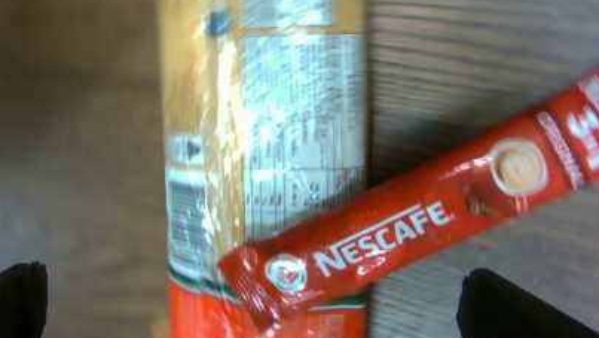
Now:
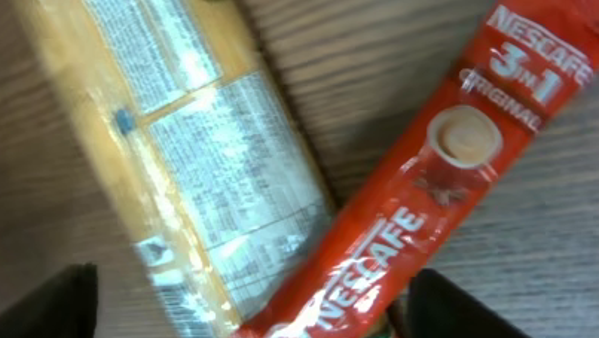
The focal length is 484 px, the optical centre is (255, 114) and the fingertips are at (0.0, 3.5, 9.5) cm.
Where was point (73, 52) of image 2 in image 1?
out of view
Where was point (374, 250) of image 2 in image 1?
[398, 226]
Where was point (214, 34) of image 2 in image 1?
out of view
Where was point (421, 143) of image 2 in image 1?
[481, 157]
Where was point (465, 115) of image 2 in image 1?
[528, 150]
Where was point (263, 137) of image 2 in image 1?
[342, 93]
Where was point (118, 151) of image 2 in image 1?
[199, 46]
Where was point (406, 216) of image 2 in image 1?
[438, 210]
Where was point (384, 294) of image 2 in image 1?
[384, 266]
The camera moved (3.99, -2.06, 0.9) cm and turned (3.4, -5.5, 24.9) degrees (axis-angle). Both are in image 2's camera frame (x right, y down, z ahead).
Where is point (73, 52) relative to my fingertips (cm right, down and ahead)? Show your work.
Same point in image 1: out of view, so can't triangulate
Depth: about 17.8 cm
Right of the camera = (x - centre x) * depth / focal length = (73 - 255) * 17.8 / 484 = -6.7 cm
Down from the camera = (y - centre y) * depth / focal length = (52 - 114) * 17.8 / 484 = -2.3 cm
From the fingertips = (right, down, depth) - fingertips = (-6.7, -2.3, 17.8) - (0.0, 3.5, 9.5) = (-6.7, -5.8, 8.3) cm
Between the fingers? no
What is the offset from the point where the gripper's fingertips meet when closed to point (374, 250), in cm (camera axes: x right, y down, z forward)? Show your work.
Same point in image 1: (398, 226)
Lens distortion: small
With the camera's turn undone = (398, 226) rotated by (-3.4, 5.5, -24.9) degrees = (493, 176)
Shift in x = 493 - 374 = 119 px
Pixels from centre = 493 - 255 = 238 px
Depth = (focal length * move right - pixels from centre * move ahead) / shift = (484 * 3.99 - 238 * 0.9) / 119 = (1931.16 - 214.2) / 119 = 1716.96 / 119 = 14.4 cm
Right of the camera = (x - centre x) * depth / focal length = (374 - 255) * 14.4 / 484 = 3.5 cm
Down from the camera = (y - centre y) * depth / focal length = (250 - 114) * 14.4 / 484 = 4.0 cm
From the fingertips = (right, down, depth) - fingertips = (3.5, 4.0, 14.4) - (0.0, 3.5, 9.5) = (3.5, 0.5, 4.9) cm
Between the fingers? no
